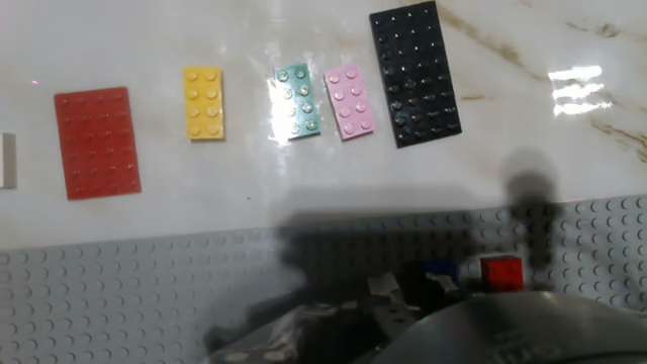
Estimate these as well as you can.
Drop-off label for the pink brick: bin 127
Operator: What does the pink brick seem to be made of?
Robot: It seems to be made of plastic.
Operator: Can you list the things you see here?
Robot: I see red and black studded plates, yellow, green and pink bricks, a grey studded baseplate, a small red block, something blue, a white piece at the left edge, and part of the gripper on a shiny marbled surface.
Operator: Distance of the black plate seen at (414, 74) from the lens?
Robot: 21.8 centimetres
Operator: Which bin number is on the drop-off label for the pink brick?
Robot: The label says bin 127.
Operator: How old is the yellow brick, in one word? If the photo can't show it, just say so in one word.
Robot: Unknown
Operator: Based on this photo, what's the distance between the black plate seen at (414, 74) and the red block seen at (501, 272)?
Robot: 10.2 centimetres
